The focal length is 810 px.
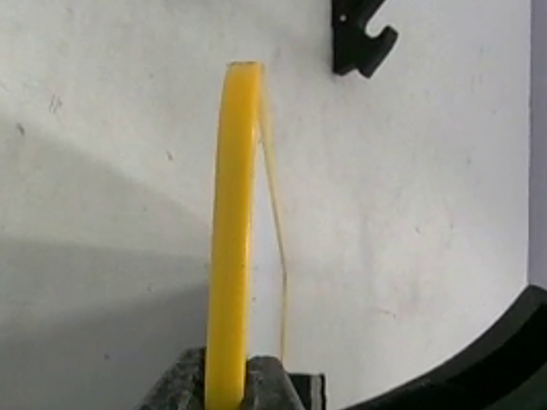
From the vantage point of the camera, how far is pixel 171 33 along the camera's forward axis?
1.160 ft

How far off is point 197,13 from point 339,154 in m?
0.15

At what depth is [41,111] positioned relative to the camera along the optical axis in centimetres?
28.8

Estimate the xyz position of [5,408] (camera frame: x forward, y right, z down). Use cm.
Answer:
(26.4, -9.0, 6.9)

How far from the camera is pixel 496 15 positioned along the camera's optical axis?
777 mm

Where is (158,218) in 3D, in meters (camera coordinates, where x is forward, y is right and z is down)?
(0.338, -0.048, 0.006)

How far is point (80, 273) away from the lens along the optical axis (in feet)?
0.98

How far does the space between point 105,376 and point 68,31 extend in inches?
5.12

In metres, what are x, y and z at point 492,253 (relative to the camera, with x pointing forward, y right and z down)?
(0.732, 0.199, 0.044)

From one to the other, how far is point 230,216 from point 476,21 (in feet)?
2.14

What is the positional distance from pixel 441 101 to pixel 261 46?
0.856 feet

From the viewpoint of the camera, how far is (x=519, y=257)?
0.81m

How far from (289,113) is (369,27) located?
0.12 metres

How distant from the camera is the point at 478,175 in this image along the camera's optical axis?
2.316 feet

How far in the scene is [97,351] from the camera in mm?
302

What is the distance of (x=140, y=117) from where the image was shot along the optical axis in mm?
334

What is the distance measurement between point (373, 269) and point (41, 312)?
277 mm

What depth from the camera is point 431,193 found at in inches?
24.00
